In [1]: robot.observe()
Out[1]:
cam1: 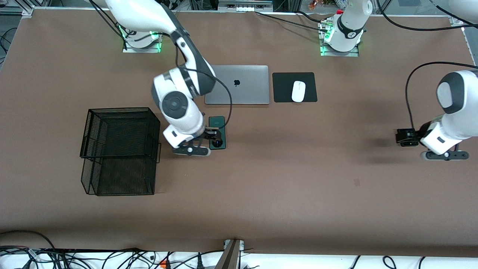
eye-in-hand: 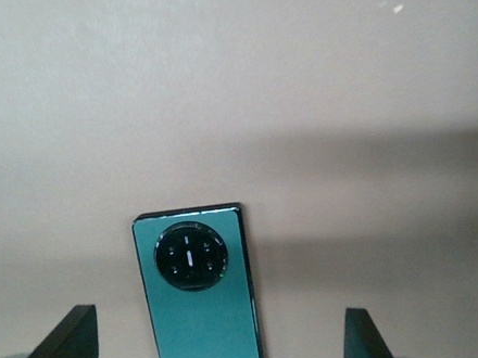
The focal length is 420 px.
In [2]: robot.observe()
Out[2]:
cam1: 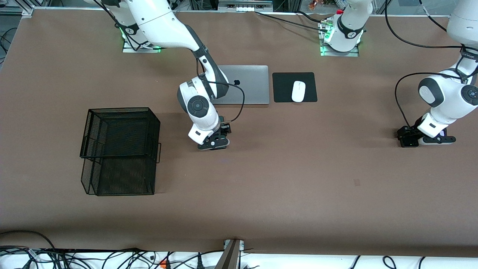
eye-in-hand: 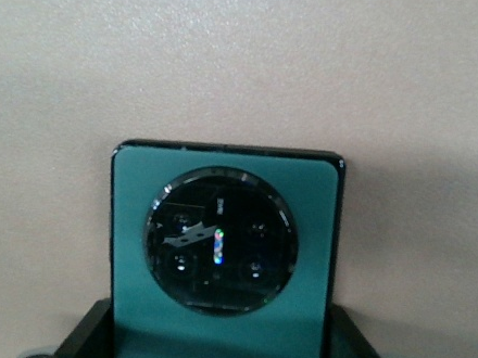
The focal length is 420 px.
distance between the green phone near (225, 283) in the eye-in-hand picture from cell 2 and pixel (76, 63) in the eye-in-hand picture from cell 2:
8.5cm
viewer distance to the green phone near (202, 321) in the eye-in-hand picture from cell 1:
28.3cm
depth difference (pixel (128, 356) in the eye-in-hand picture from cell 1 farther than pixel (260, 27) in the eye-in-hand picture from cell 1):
5.8cm
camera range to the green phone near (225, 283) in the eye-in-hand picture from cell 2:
12.7cm
